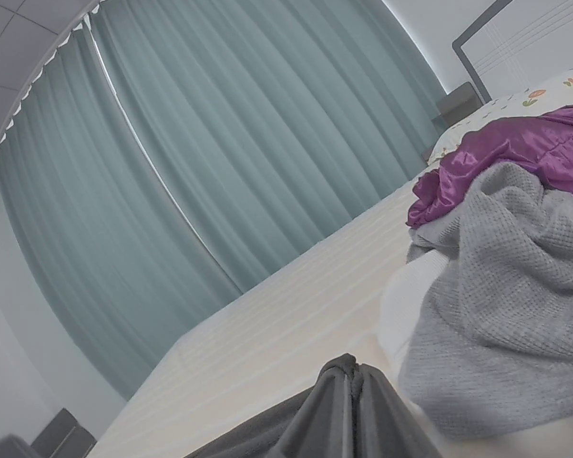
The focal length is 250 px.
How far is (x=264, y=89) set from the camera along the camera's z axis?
129.0cm

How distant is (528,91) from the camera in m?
0.453

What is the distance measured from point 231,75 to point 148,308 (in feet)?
5.092

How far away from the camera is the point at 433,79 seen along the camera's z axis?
118.8 centimetres

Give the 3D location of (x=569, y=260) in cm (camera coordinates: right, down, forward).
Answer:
(15.8, 1.6, 8.1)

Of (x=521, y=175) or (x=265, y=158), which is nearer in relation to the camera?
(x=521, y=175)

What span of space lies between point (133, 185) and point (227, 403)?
1536 mm

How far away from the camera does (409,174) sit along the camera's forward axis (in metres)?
1.296

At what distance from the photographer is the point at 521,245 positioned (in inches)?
3.83

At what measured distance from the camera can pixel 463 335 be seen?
0.119 meters

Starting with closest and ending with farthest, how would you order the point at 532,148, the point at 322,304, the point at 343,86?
the point at 532,148 < the point at 322,304 < the point at 343,86

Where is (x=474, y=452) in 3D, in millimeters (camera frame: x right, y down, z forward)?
(98, 130, 80)

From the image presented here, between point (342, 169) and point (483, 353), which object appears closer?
point (483, 353)

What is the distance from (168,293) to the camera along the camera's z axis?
1.565m

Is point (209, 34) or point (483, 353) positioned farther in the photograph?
point (209, 34)

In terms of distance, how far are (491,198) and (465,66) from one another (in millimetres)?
1302

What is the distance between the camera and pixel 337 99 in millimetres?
1264

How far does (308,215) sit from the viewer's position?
53.36 inches

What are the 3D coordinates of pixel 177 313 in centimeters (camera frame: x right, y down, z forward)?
(-74.1, 54.4, 157.9)

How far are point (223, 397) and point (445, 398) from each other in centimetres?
35.8

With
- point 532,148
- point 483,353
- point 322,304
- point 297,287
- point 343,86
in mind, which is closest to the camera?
point 483,353

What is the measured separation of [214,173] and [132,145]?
0.604 metres

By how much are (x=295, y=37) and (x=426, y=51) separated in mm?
764
